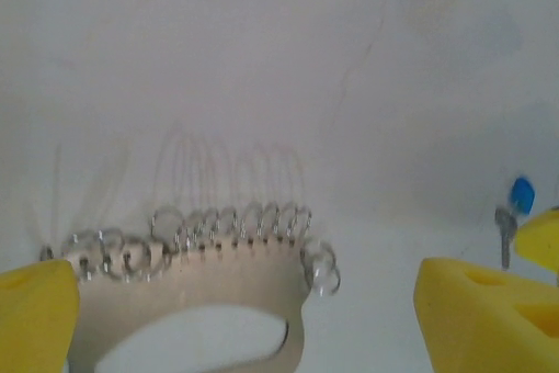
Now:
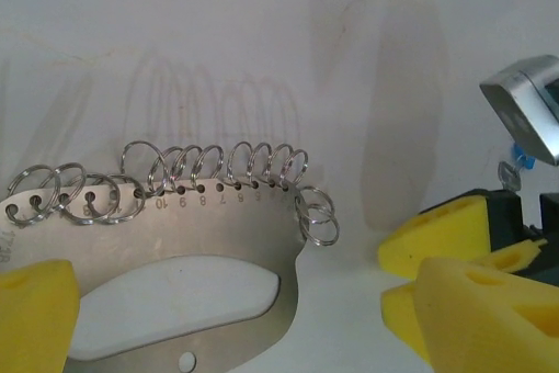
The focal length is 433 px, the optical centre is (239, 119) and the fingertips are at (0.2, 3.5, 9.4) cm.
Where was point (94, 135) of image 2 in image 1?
[130, 202]
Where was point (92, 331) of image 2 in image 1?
[128, 371]
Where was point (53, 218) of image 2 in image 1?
[97, 276]
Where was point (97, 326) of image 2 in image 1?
[131, 366]
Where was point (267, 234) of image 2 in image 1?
[276, 285]
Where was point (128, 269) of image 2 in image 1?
[158, 318]
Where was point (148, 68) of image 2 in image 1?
[173, 141]
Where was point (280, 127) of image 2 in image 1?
[287, 187]
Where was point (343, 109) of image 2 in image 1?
[345, 167]
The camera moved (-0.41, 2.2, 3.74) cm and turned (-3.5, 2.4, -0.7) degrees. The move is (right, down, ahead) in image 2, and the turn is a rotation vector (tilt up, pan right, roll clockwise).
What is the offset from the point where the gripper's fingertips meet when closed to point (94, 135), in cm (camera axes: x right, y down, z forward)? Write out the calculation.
In image 1: (130, 202)
Lens distortion: small
Corrected for the turn = (130, 202) rotated by (3.5, -2.4, 0.7) degrees = (111, 174)
Shift in y = 174 - 135 = 39 px
Pixels from centre = 174 - 119 = 55 px
Depth = (focal length * move down - pixels from centre * move ahead) / shift = (433 * 2.2 - 55 * 3.74) / 39 = (952.6 - 205.7) / 39 = 746.9 / 39 = 19.2 cm
Right of the camera = (x - centre x) * depth / focal length = (94 - 239) * 19.2 / 433 = -6.4 cm
Down from the camera = (y - centre y) * depth / focal length = (135 - 119) * 19.2 / 433 = 0.7 cm
From the fingertips = (right, down, depth) - fingertips = (-6.4, 0.7, 19.2) - (0.2, 3.5, 9.4) = (-6.6, -2.8, 9.8) cm
Between the fingers? no
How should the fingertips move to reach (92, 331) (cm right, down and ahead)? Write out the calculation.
In image 1: (128, 371)
Lens distortion: small
Corrected for the turn = (128, 371) rotated by (3.5, -2.4, 0.7) degrees = (110, 338)
Shift in x = 110 - 92 = 18 px
Pixels from centre = 110 - 239 = -129 px
Depth = (focal length * move right - pixels from centre * move ahead) / shift = (433 * (-0.41) - (-129) * 3.74) / 18 = (-177.53 - (-482.46)) / 18 = 304.93 / 18 = 16.9 cm
Right of the camera = (x - centre x) * depth / focal length = (92 - 239) * 16.9 / 433 = -5.7 cm
Down from the camera = (y - centre y) * depth / focal length = (331 - 119) * 16.9 / 433 = 8.3 cm
From the fingertips = (right, down, depth) - fingertips = (-5.7, 8.3, 16.9) - (0.2, 3.5, 9.4) = (-5.9, 4.8, 7.5) cm
Between the fingers? no
